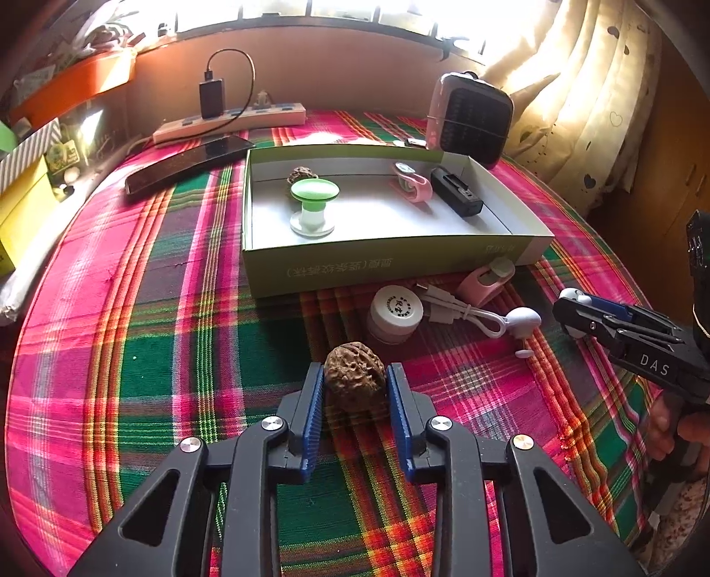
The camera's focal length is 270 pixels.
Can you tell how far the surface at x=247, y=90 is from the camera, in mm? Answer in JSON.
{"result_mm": 403}
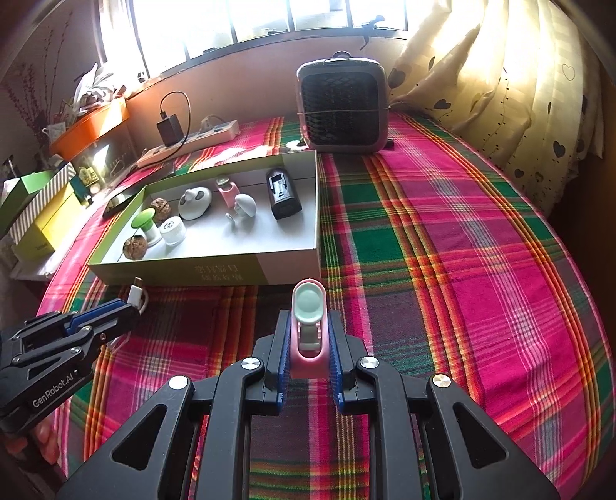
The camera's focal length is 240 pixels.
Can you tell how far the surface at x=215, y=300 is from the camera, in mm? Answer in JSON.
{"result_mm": 171}
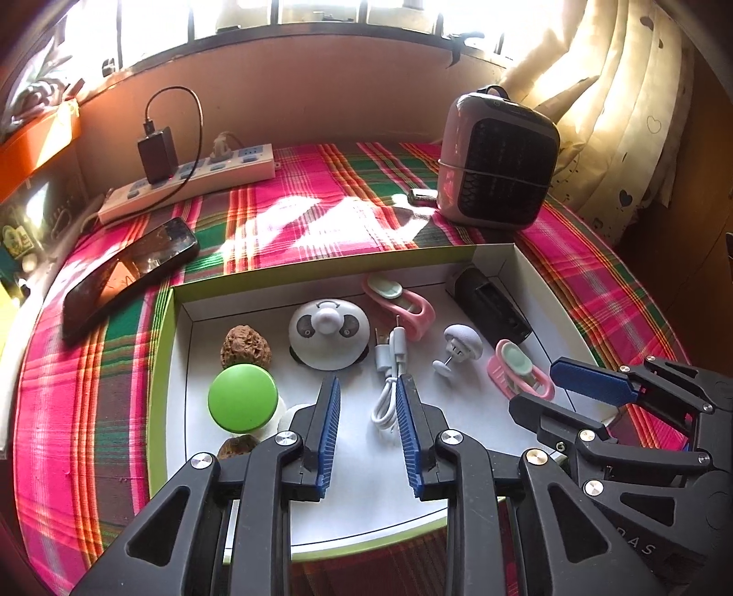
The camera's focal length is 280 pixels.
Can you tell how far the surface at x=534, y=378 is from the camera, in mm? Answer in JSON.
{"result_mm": 138}
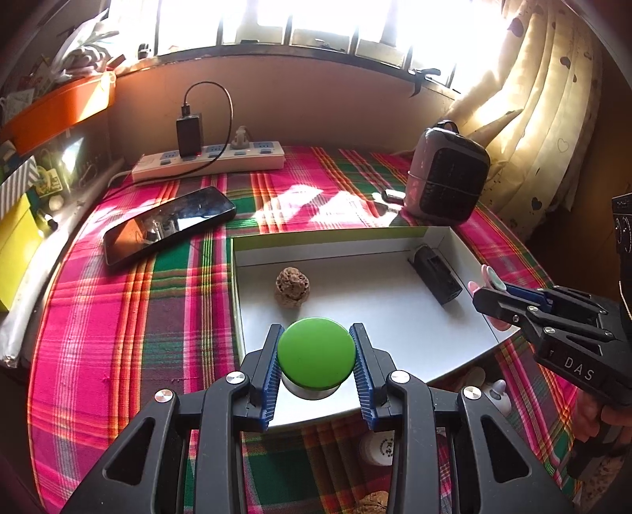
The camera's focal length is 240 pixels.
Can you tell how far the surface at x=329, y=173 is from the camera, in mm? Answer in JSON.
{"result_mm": 382}
